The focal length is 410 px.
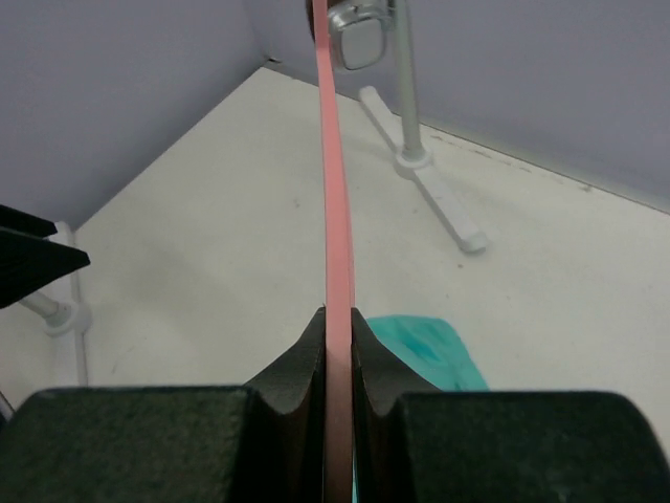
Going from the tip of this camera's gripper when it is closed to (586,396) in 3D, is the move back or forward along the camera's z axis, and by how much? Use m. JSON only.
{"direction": "back", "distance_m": 0.115}

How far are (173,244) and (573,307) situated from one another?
22.45 inches

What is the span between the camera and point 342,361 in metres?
0.105

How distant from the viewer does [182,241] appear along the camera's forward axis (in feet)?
2.114

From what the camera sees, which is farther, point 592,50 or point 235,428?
point 592,50

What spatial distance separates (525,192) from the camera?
59.1 centimetres

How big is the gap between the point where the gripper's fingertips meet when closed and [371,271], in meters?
0.415

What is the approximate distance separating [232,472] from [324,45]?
0.668ft

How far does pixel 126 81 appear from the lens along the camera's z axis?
696 mm

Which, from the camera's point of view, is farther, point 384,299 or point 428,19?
point 428,19

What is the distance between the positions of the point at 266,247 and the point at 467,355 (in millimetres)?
318

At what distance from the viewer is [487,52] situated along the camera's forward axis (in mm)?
570

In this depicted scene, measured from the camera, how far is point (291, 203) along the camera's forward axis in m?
0.649

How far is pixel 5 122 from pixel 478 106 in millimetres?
707

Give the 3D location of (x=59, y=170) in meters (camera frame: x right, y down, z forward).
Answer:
(-0.473, -0.146, 0.677)

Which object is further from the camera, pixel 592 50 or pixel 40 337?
pixel 40 337

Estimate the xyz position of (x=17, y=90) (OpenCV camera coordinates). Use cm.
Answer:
(-46.9, -24.0, 58.5)

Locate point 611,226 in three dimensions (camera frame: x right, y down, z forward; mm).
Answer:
(356, -41, 541)

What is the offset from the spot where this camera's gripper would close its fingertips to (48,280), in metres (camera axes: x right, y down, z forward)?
(-0.237, 0.000, 0.179)

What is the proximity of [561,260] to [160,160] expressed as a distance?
26.86 inches

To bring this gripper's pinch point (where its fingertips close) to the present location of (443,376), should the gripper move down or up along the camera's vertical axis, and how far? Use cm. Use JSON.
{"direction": "down", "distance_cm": 11.1}

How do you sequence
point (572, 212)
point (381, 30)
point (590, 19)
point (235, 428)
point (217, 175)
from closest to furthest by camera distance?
point (235, 428) < point (381, 30) < point (590, 19) < point (572, 212) < point (217, 175)

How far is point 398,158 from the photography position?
63.0 centimetres

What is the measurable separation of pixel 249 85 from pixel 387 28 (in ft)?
1.674

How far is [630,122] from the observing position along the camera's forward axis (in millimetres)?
519

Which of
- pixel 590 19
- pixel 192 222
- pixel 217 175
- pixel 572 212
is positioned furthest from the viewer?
pixel 217 175

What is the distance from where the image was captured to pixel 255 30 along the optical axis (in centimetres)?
84.5
